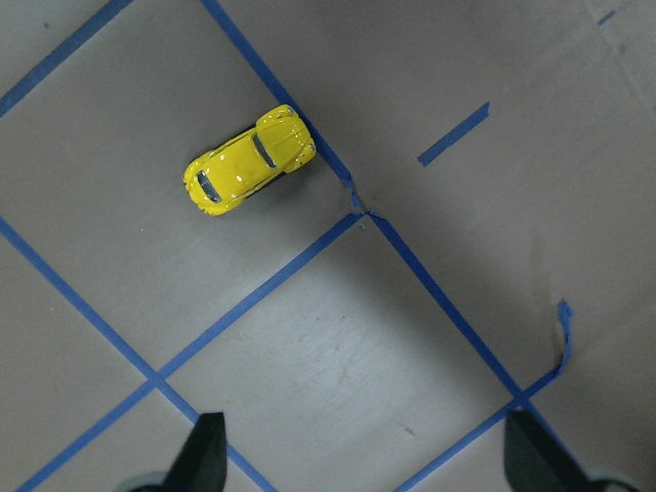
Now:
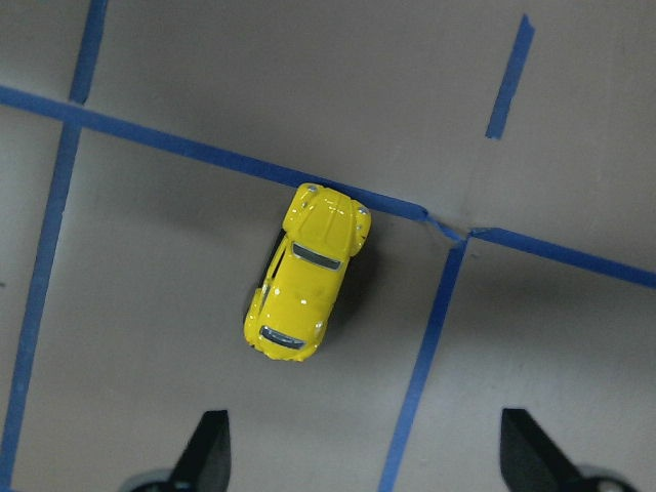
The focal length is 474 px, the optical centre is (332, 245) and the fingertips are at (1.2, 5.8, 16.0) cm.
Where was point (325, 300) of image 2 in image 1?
[251, 182]
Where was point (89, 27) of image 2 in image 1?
out of view
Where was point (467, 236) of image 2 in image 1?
[365, 212]
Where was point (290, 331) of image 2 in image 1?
[217, 187]
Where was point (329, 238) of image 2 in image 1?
[279, 147]
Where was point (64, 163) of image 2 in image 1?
out of view
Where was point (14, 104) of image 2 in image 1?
out of view
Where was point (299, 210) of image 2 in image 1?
[273, 118]
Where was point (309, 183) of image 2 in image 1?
[290, 107]
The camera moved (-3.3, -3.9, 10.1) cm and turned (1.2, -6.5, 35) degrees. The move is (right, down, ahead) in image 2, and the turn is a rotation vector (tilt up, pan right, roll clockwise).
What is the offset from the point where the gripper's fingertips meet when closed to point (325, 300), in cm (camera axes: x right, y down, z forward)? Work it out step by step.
Match in image 1: (251, 182)
Lens distortion: small
Corrected for the turn = (251, 182) rotated by (-1.2, 6.5, -35) degrees = (284, 233)
Disparity in y = 233 − 300 = -67 px
Pixels from centre = 233 − 245 = -12 px
Depth = (focal length × move down − pixels from centre × move ahead) ÷ disparity = (474 × (-3.9) − (-12) × 10.1) ÷ (-67) = (-1848.6 − (-121.2)) ÷ (-67) = -1727.4 ÷ (-67) = 25.8 cm
Right of the camera = (x − centre x) × depth ÷ focal length = (325 − 332) × 25.8 ÷ 474 = -0.4 cm
Down from the camera = (y − centre y) × depth ÷ focal length = (300 − 245) × 25.8 ÷ 474 = 3.0 cm
From the fingertips = (right, down, depth) − fingertips = (-0.4, 3.0, 25.8) − (1.2, 5.8, 16.0) = (-1.6, -2.8, 9.8) cm
Between the fingers? no
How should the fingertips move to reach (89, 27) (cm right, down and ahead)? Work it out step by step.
Match in image 1: out of view, so can't triangulate
Estimated depth ≈ 26.4 cm
Right of the camera = (x − centre x) × depth ÷ focal length = (89 − 332) × 26.4 ÷ 474 = -13.5 cm
Down from the camera = (y − centre y) × depth ÷ focal length = (27 − 245) × 26.4 ÷ 474 = -12.1 cm
From the fingertips = (right, down, depth) − fingertips = (-13.5, -12.1, 26.4) − (1.2, 5.8, 16.0) = (-14.7, -17.9, 10.4) cm
Between the fingers? no
